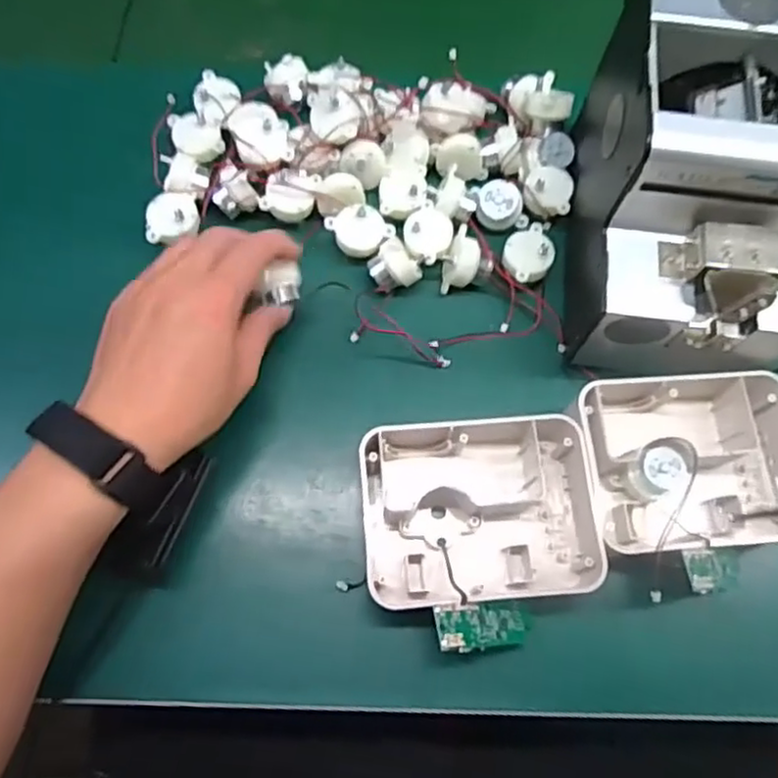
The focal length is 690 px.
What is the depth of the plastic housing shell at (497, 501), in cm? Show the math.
Edge pixels: (363, 514), (595, 516)
Actual span: about 13.5 cm
Span in pixels = sqrt((595 - 363)^2 + (516 - 514)^2) = 232 px
Distance from the camera = focal length * actual span / span in pixels = 690 * 13.5 / 232 = 40.2 cm
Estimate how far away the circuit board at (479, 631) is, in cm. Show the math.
Edge pixels: (435, 631), (525, 623)
Actual span: about 4.8 cm
Span in pixels = sqrt((525 - 435)^2 + (631 - 623)^2) = 90 px
Distance from the camera = focal length * actual span / span in pixels = 690 * 4.8 / 90 = 36.8 cm
